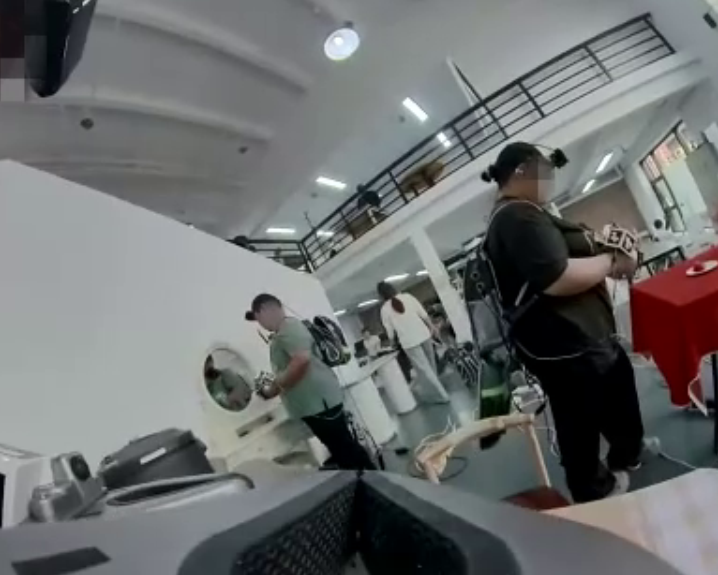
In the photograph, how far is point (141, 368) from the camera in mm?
1781

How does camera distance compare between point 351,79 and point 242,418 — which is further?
point 351,79

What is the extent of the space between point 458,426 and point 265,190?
6.745 metres

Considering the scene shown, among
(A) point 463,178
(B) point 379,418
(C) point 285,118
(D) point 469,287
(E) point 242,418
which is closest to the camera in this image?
(D) point 469,287

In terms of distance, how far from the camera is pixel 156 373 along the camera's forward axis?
1848mm

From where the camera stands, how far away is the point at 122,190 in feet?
17.233

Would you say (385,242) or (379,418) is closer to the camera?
(379,418)

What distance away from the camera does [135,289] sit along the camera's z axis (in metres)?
2.036

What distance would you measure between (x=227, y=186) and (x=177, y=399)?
6266 mm

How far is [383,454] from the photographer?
2329 millimetres

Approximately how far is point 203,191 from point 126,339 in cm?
588.5

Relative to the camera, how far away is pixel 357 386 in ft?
8.879

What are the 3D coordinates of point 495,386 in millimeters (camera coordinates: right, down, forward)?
(535, 373, 997)

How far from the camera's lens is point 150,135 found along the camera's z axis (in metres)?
4.616

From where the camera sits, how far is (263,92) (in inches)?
200.82

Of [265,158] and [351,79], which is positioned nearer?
[351,79]

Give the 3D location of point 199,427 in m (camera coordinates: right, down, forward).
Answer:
(-1.255, 1.058, 1.871)

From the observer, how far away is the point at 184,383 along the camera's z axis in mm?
1980

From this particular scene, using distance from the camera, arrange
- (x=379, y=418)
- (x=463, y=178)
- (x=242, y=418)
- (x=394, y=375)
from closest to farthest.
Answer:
1. (x=242, y=418)
2. (x=379, y=418)
3. (x=394, y=375)
4. (x=463, y=178)

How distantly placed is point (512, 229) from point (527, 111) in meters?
4.414

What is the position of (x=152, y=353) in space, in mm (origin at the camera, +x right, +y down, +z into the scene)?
(-1617, 463, 1904)

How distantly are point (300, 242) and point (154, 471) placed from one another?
5790mm

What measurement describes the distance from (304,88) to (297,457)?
647.4cm
